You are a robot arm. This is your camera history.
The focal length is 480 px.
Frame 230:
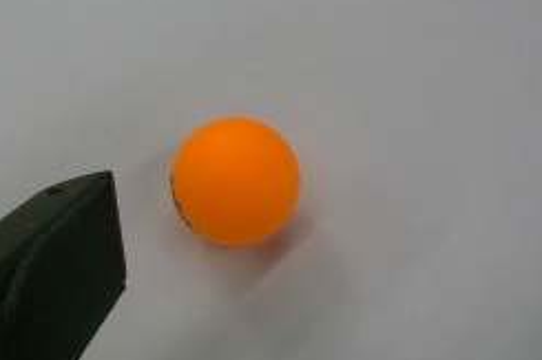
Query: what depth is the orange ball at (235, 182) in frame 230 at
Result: 0.140 m
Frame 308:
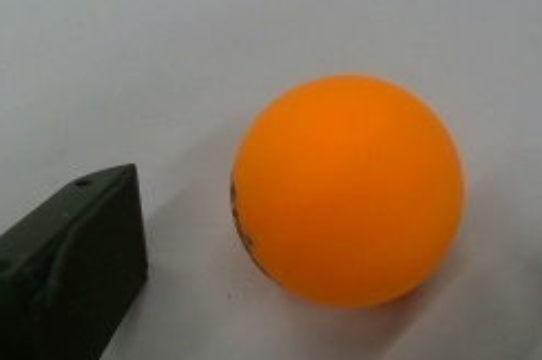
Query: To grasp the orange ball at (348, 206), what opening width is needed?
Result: 0.038 m
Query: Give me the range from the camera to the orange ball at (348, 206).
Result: 0.073 m
